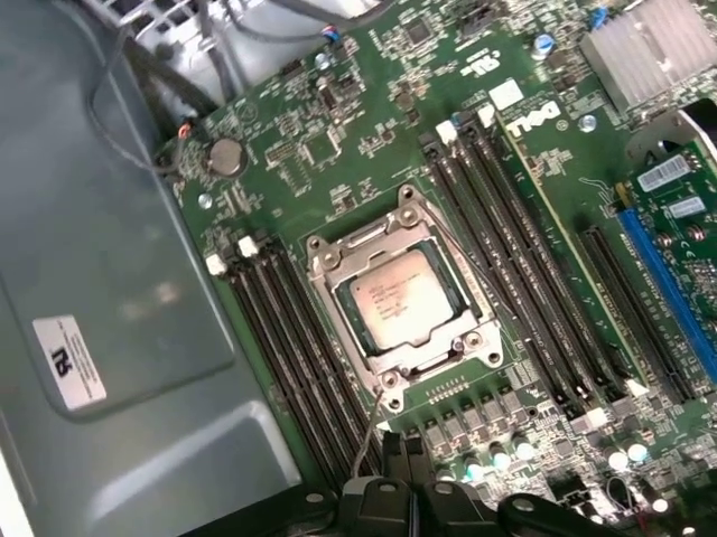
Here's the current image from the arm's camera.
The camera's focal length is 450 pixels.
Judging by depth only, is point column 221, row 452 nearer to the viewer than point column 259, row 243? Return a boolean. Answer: True
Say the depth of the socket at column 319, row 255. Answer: 23.9 cm.
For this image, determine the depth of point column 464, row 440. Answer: 22.9 cm.
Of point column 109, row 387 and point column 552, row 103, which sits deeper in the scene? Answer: Point column 552, row 103.
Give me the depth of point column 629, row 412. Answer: 21.4 cm.
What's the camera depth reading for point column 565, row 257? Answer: 20.5 cm.
